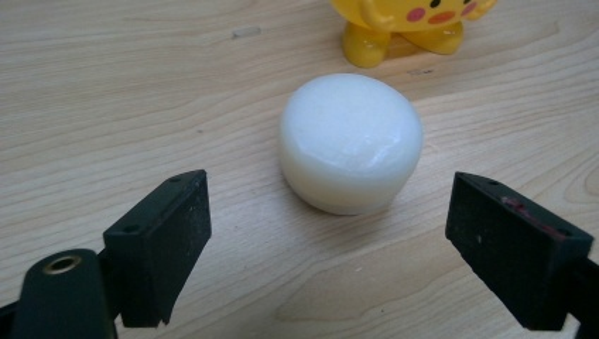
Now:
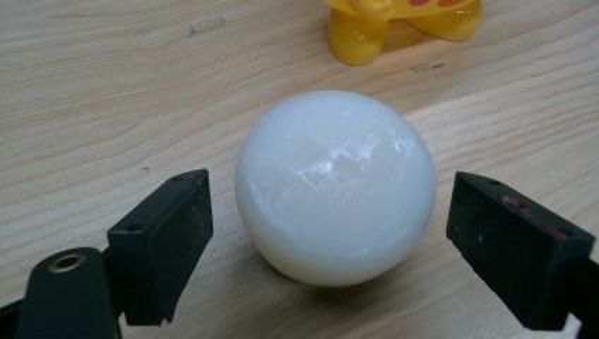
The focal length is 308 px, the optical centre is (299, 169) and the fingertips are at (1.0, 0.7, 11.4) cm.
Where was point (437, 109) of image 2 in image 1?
[426, 102]
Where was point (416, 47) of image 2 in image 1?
[411, 57]
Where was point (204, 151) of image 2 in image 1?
[245, 121]
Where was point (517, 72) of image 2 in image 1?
[490, 79]
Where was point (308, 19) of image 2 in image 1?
[327, 31]
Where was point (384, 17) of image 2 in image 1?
[388, 29]
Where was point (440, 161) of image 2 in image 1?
[428, 139]
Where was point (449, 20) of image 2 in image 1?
[438, 38]
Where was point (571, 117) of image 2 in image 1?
[531, 114]
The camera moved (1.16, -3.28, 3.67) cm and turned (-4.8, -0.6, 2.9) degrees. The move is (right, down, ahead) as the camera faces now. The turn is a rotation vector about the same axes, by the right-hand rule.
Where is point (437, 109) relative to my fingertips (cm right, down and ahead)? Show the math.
Same point in image 1: (426, 102)
Lens distortion: small
With the camera's turn undone = (426, 102) rotated by (4.8, 0.6, -2.9) degrees = (428, 67)
Parallax in y = 67 - 109 = -42 px
Pixels from centre = 67 - 169 = -102 px
Depth = (focal length * move down - pixels from centre * move ahead) / parallax = (308 * (-3.28) - (-102) * 3.67) / (-42) = (-1010.24 - (-374.34)) / (-42) = -635.9 / (-42) = 15.1 cm
Right of the camera = (x - centre x) * depth / focal length = (437 - 299) * 15.1 / 308 = 6.8 cm
Down from the camera = (y - centre y) * depth / focal length = (109 - 169) * 15.1 / 308 = -2.9 cm
Offset = (right, down, depth) - fingertips = (6.8, -2.9, 15.1) - (1.0, 0.7, 11.4) = (5.8, -3.6, 3.7) cm
If I closed now, would that point be between the fingertips? no
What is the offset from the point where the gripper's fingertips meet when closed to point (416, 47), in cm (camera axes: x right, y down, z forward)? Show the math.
Same point in image 1: (411, 57)
Lens distortion: small
With the camera's turn undone = (411, 57) rotated by (4.8, 0.6, -2.9) degrees = (412, 20)
Parallax in y = 20 - 47 = -27 px
Pixels from centre = 20 - 169 = -149 px
Depth = (focal length * move down - pixels from centre * move ahead) / parallax = (308 * (-3.28) - (-149) * 3.67) / (-27) = (-1010.24 - (-546.83)) / (-27) = -463.41 / (-27) = 17.2 cm
Right of the camera = (x - centre x) * depth / focal length = (416 - 299) * 17.2 / 308 = 6.5 cm
Down from the camera = (y - centre y) * depth / focal length = (47 - 169) * 17.2 / 308 = -6.8 cm
Offset = (right, down, depth) - fingertips = (6.5, -6.8, 17.2) - (1.0, 0.7, 11.4) = (5.5, -7.5, 5.8) cm
If I closed now, would that point be between the fingertips? no
